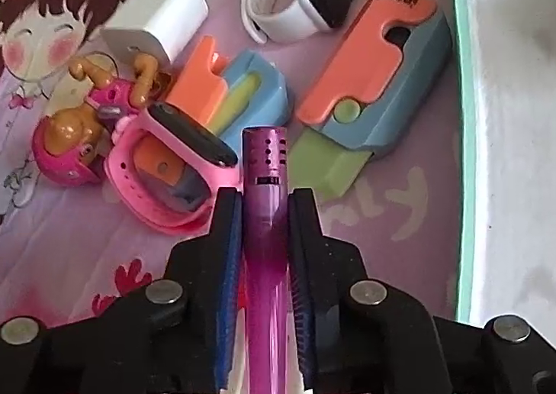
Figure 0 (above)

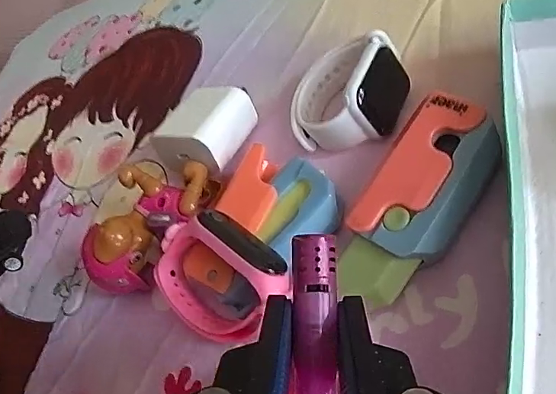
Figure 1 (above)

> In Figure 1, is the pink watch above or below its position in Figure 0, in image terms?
Below
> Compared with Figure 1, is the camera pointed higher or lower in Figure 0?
Lower
